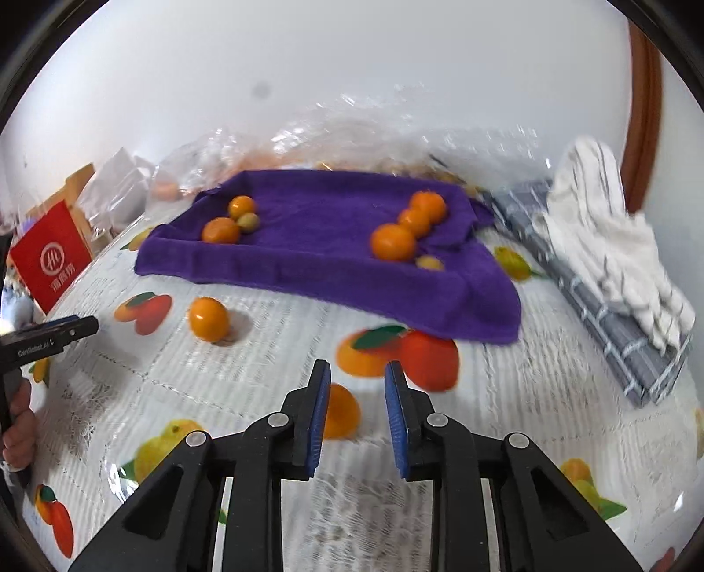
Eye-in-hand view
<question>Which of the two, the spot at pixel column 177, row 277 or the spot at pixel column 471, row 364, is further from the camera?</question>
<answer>the spot at pixel column 177, row 277</answer>
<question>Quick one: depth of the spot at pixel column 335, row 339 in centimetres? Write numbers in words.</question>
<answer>nineteen centimetres</answer>
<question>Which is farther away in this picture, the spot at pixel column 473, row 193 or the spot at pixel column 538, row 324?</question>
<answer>the spot at pixel column 473, row 193</answer>
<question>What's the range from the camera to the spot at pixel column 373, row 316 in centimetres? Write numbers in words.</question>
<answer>twenty centimetres</answer>
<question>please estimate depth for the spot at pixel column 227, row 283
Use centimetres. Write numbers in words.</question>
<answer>twenty-three centimetres</answer>
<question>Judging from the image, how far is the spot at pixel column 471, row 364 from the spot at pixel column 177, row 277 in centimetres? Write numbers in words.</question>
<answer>twenty-eight centimetres</answer>
